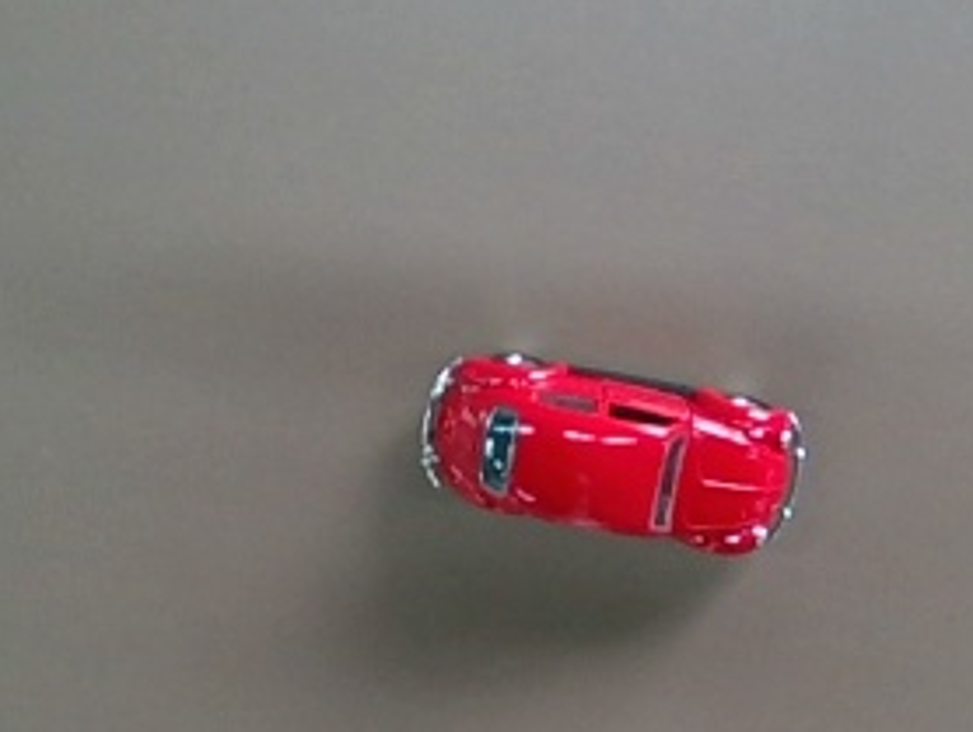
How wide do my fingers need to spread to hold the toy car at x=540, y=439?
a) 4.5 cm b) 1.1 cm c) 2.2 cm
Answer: a
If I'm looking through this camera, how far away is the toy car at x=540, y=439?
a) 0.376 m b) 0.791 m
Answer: a
